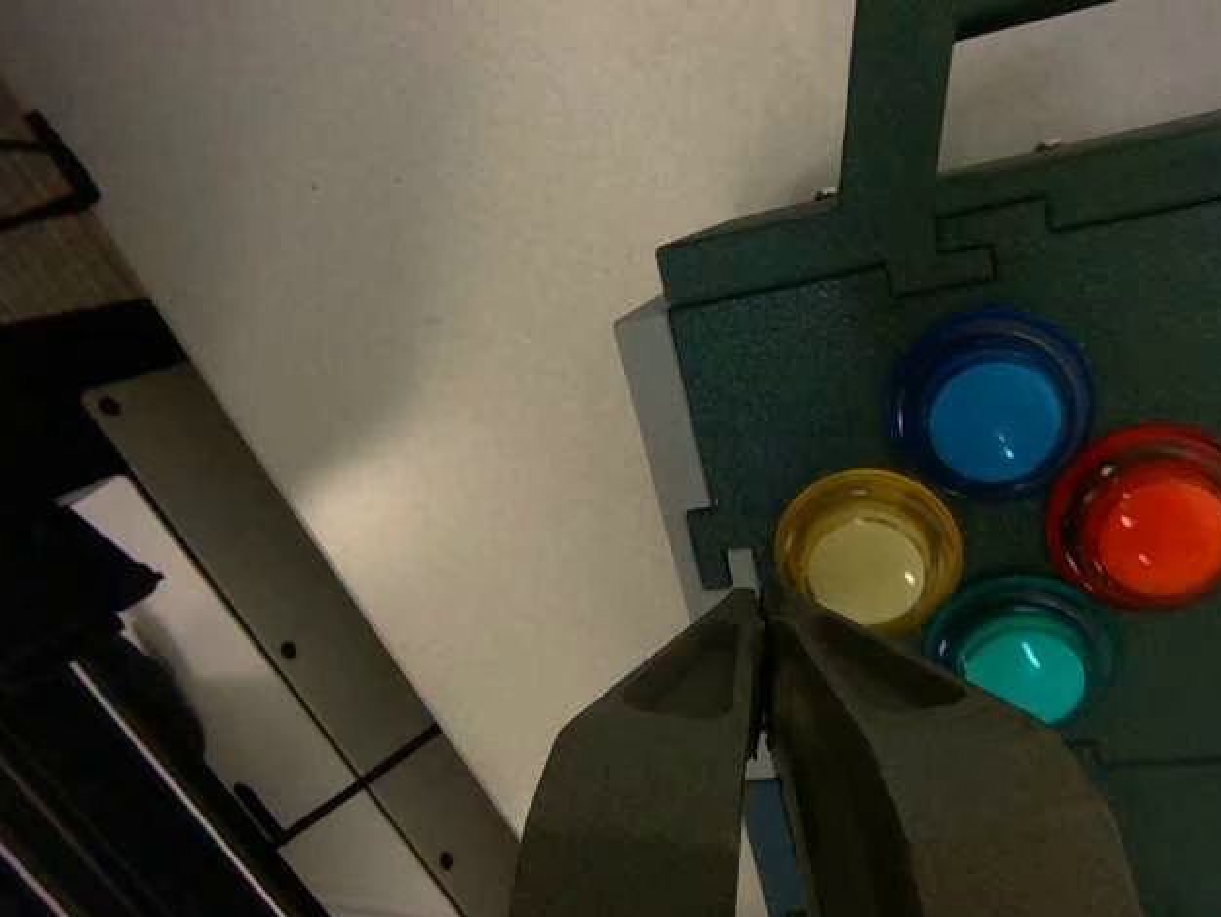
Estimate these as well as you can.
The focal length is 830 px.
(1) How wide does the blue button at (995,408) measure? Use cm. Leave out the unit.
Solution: 2.0
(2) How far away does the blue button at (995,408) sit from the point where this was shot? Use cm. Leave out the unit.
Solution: 12.8
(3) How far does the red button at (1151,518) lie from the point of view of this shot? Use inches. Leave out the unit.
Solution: 5.1
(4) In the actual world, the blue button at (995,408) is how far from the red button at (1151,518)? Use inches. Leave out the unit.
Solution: 1.2
